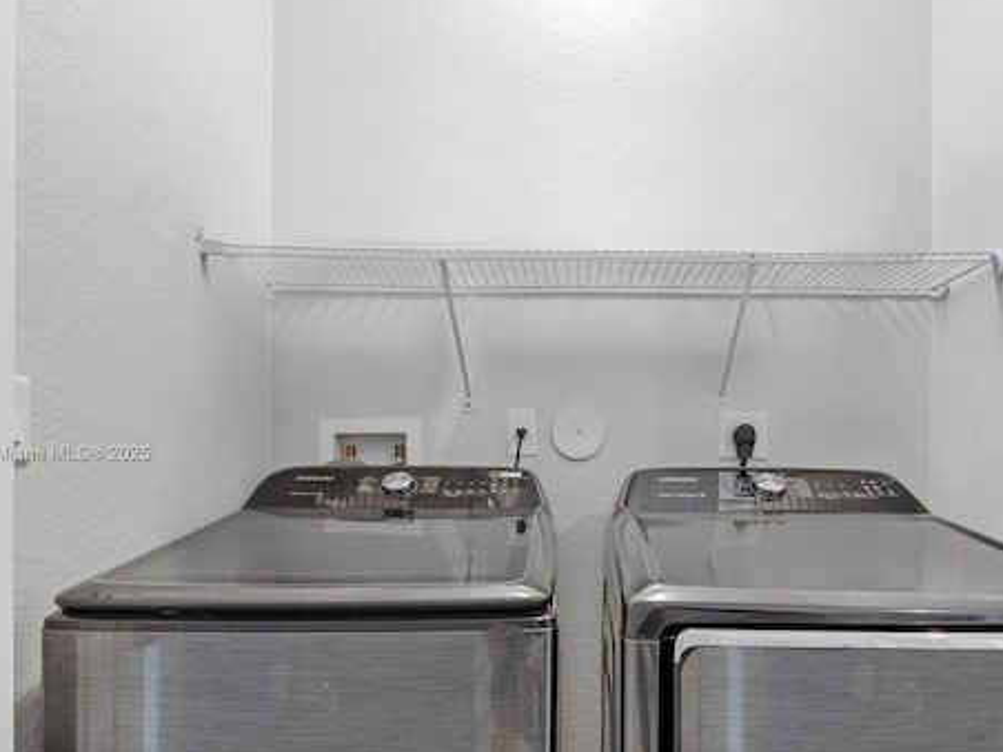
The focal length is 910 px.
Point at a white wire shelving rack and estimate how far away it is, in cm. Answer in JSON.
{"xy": [604, 273], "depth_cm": 194.3}
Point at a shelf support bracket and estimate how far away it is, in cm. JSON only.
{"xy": [456, 336], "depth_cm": 194.5}
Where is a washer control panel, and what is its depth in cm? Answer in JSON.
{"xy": [400, 491], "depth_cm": 173.1}
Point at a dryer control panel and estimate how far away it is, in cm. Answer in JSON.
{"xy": [771, 491], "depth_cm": 175.8}
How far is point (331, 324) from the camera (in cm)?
202.4
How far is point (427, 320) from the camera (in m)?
2.019
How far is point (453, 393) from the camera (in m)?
2.019
